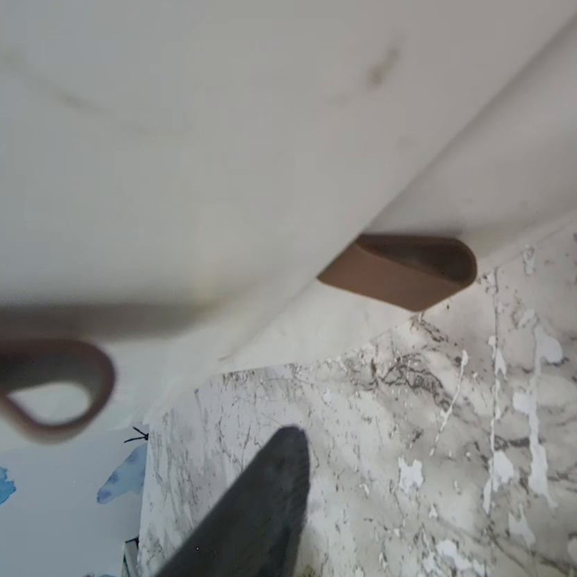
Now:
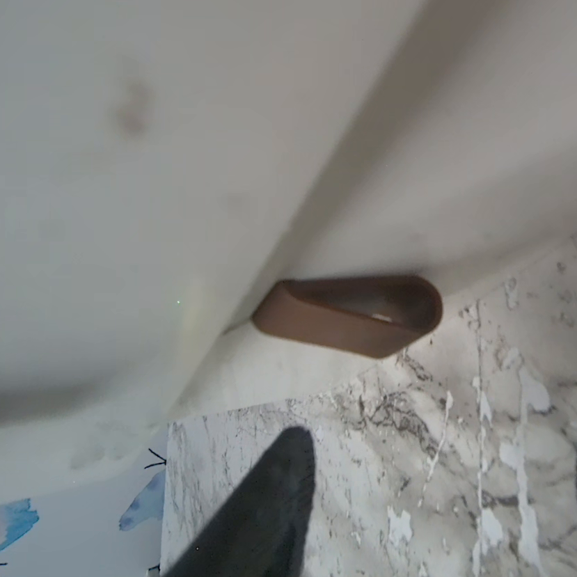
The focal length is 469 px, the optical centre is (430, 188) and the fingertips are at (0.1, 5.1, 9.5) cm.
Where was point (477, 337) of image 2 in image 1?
[495, 301]
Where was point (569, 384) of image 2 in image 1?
out of view
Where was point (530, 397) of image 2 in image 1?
[544, 351]
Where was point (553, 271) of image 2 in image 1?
[570, 241]
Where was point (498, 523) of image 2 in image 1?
[509, 463]
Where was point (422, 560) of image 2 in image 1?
[433, 502]
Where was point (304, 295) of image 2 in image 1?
[370, 248]
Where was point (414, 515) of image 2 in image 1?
[426, 463]
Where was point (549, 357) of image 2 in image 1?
[563, 315]
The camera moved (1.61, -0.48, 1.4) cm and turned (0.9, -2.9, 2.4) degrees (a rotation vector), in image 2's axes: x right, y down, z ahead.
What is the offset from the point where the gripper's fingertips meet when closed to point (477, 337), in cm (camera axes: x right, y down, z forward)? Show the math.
Same point in image 1: (495, 301)
Lens distortion: small
Without the rotation = (495, 301) rotated by (-0.9, 2.9, -2.4) degrees = (525, 306)
Shift in x = 525 - 477 = 48 px
Pixels from centre = 525 - 430 = 95 px
Depth = (focal length * move right - pixels from centre * move ahead) / shift = (469 * 1.61 - 95 * 1.4) / 48 = (755.09 - 133) / 48 = 622.09 / 48 = 13.0 cm
Right of the camera ≈ 1.3 cm
Down from the camera ≈ 3.8 cm
Offset = (right, down, depth) - fingertips = (1.3, 3.8, 13.0) - (0.1, 5.1, 9.5) = (1.2, -1.3, 3.5) cm
Would closing now pinch that exact spot? no
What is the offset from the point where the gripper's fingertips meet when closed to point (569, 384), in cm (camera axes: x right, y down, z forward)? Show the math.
Same point in image 1: out of view, so can't triangulate
Depth ≈ 10.9 cm
Right of the camera ≈ 3.2 cm
Down from the camera ≈ 4.2 cm
Offset = (right, down, depth) - fingertips = (3.2, 4.2, 10.9) - (0.1, 5.1, 9.5) = (3.1, -0.9, 1.4) cm
Would closing now pinch that exact spot? no
